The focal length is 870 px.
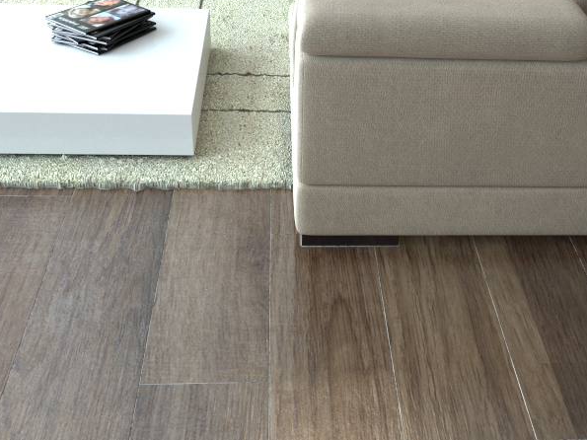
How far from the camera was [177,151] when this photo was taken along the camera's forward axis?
2.87m

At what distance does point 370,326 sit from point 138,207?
2.80 ft

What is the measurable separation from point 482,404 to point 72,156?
1574mm

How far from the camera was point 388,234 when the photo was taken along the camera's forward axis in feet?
8.18

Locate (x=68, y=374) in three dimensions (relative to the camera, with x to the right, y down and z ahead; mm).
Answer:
(-523, 361, 2107)

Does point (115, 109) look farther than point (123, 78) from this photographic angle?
No

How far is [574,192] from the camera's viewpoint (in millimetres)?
2420

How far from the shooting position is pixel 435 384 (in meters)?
2.08

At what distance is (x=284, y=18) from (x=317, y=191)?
1728 millimetres

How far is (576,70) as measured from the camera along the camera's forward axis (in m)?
2.21

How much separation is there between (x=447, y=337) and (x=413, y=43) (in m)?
0.75

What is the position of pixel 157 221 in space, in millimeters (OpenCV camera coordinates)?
(-399, 4, 2628)

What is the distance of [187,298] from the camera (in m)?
2.34

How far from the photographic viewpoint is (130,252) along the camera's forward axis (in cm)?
250

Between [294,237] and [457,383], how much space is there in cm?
71

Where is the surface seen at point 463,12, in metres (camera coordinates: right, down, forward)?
(0.43, -0.53, 2.19)

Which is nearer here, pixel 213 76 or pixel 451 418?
pixel 451 418

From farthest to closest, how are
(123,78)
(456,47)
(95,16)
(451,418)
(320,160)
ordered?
1. (95,16)
2. (123,78)
3. (320,160)
4. (456,47)
5. (451,418)

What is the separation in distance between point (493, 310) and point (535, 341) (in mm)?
151

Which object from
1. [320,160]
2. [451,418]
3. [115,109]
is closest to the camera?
[451,418]

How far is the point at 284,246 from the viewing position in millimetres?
2534

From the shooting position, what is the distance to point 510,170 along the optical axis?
2.37m
